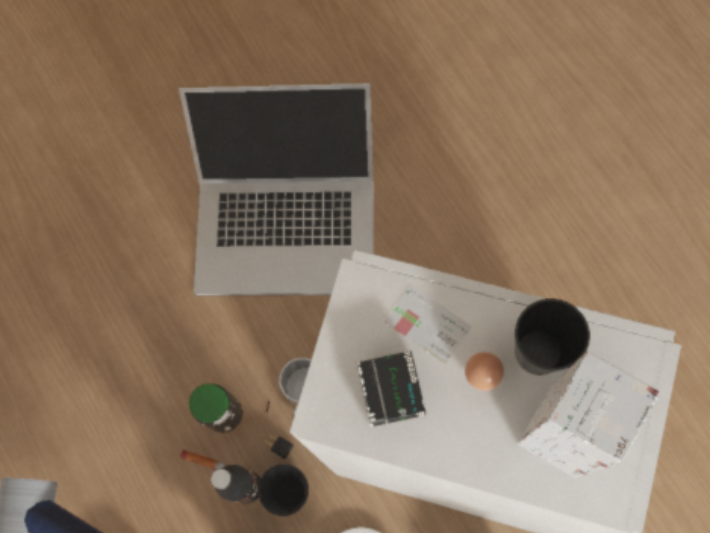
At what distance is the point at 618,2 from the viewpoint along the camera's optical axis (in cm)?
179.9

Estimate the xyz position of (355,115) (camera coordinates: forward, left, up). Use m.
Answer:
(1.598, 0.001, 0.277)

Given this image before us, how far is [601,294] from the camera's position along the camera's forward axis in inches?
63.54

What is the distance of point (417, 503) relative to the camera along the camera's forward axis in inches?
59.62

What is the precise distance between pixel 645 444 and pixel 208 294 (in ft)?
3.11

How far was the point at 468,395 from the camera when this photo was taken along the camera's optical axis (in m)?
0.95

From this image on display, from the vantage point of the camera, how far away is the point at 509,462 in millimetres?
927

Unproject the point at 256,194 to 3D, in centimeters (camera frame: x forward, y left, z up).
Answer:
(170.1, 19.6, 14.2)

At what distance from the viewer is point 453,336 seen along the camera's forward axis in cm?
97.2

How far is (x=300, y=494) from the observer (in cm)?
152.6

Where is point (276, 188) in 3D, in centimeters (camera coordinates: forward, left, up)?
(170.3, 15.7, 15.4)

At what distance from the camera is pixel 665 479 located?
1505mm

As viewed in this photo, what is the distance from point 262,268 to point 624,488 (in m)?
0.91

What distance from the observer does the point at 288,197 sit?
66.70 inches
